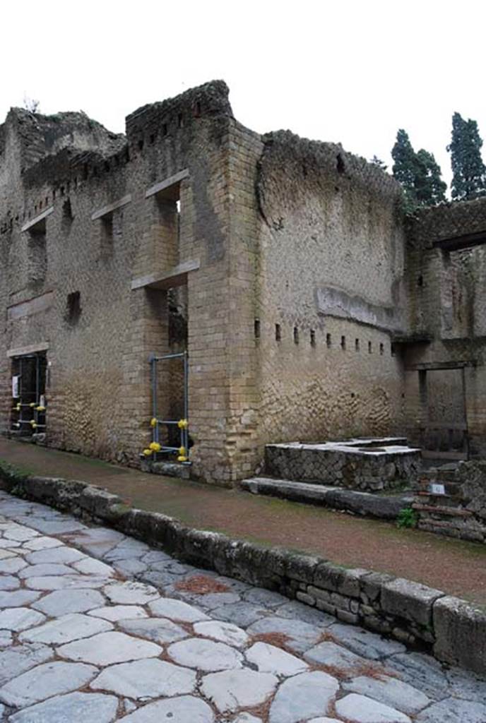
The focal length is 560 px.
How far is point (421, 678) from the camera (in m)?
3.221
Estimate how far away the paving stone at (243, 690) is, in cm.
282.2
